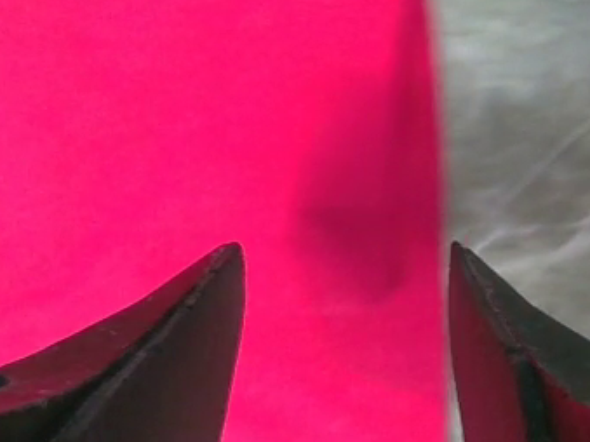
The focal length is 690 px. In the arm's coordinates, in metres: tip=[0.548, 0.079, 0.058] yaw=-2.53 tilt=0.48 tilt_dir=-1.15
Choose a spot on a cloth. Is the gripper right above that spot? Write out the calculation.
Cloth: pixel (61, 101)
Going straight down, the gripper lands at: (335, 196)
Error right in the image ~ -0.063 m
Error up in the image ~ 0.030 m
Image right, in the arm's axes = (cos(yaw), sin(yaw)) = (cos(-2.53), sin(-2.53)) = (-0.819, -0.574)
Image up, in the arm's axes = (-sin(yaw), cos(yaw)) = (0.574, -0.819)
Move = error right * image right + error up * image up = -0.063 * (-0.819, -0.574) + 0.030 * (0.574, -0.819) = (0.069, 0.012) m
Target = tip + move = (0.548, 0.079) + (0.069, 0.012) = (0.617, 0.091) m
Length of the move = sqrt(0.069**2 + 0.012**2) = 0.070 m
Lined up (within 0.02 m)? 0.070 >= 0.02, so no
